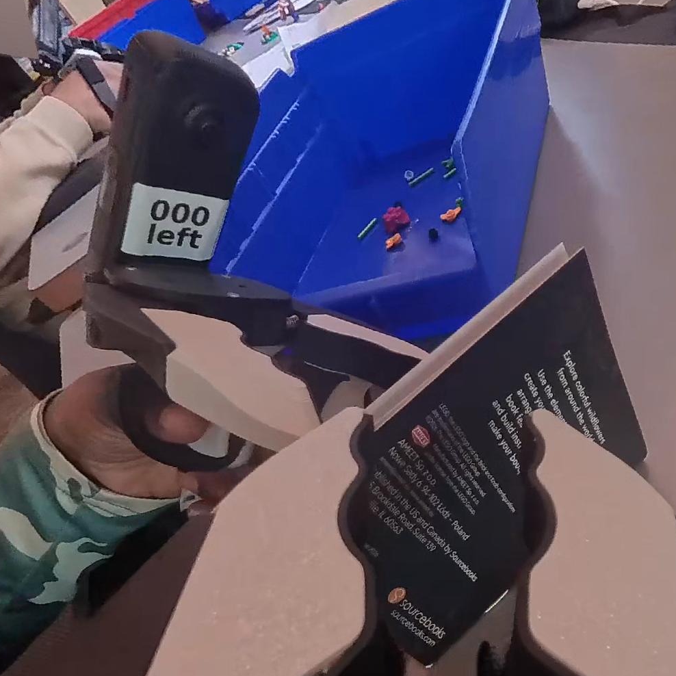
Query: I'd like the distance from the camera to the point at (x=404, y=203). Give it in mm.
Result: 474 millimeters
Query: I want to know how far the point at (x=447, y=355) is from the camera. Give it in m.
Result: 0.149 meters
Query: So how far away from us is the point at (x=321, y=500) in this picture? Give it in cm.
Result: 9.5 centimeters
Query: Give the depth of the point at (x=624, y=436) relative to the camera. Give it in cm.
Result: 18.1 centimeters
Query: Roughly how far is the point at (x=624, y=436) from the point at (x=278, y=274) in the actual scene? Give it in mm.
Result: 316 millimeters
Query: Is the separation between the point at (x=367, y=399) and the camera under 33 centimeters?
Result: yes
